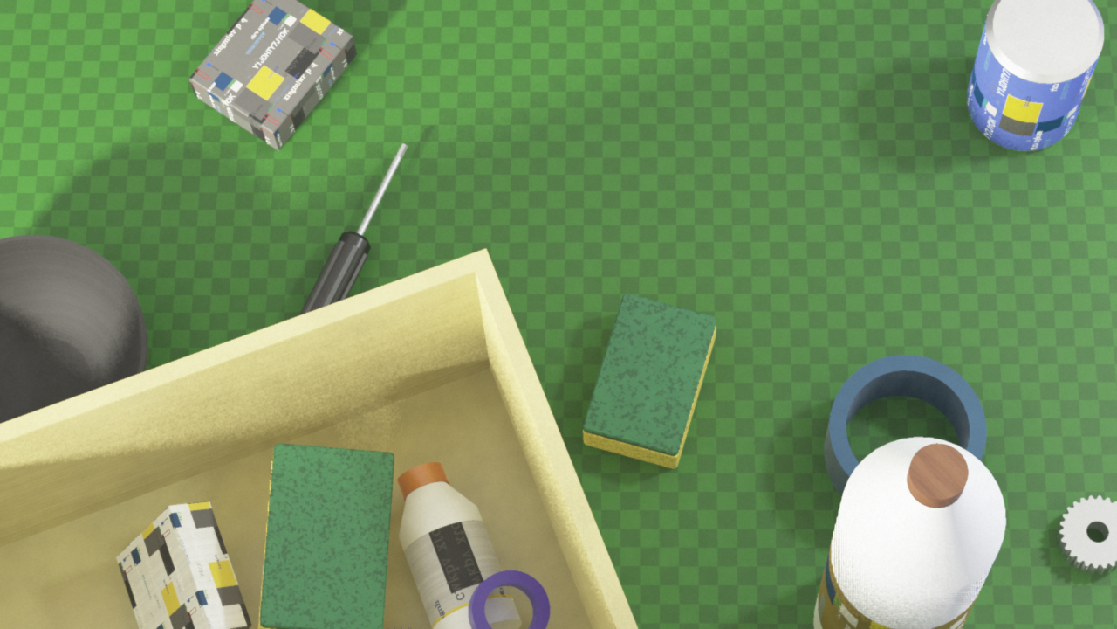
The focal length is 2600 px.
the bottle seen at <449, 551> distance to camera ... 1.58m
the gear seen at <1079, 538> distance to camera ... 1.61m
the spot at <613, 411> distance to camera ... 1.63m
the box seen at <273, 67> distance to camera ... 1.73m
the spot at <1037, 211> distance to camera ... 1.71m
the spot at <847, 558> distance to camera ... 1.41m
